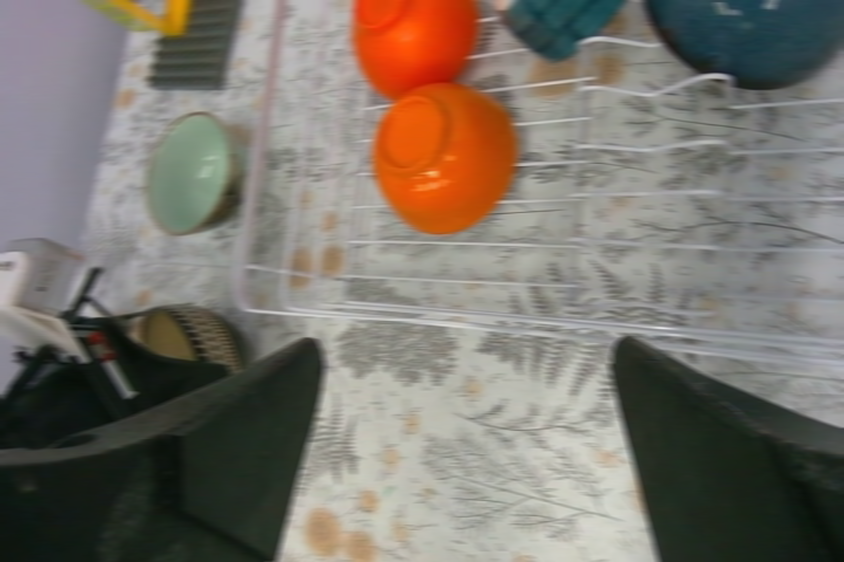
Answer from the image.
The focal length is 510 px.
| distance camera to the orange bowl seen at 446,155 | 34 cm |
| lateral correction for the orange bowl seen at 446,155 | left |
